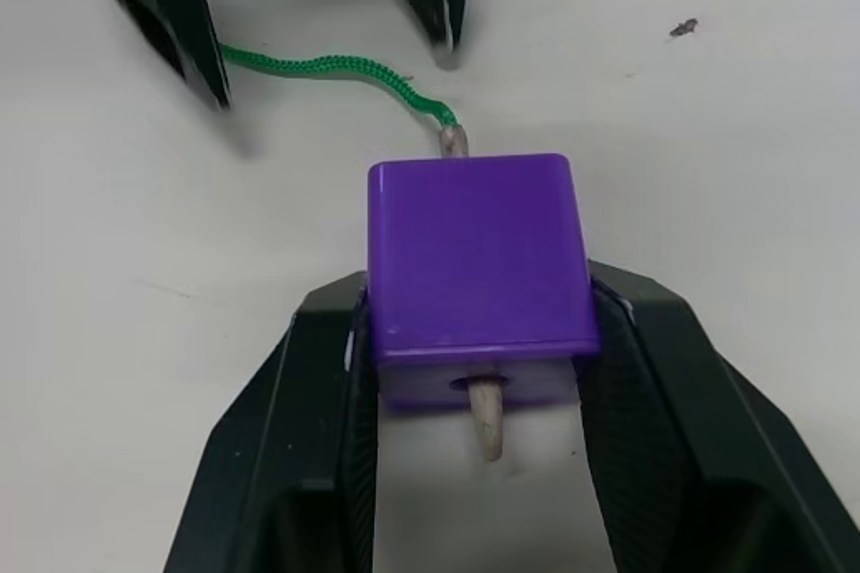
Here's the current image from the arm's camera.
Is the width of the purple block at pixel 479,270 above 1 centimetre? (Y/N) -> Y
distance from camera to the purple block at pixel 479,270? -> 8.5 centimetres
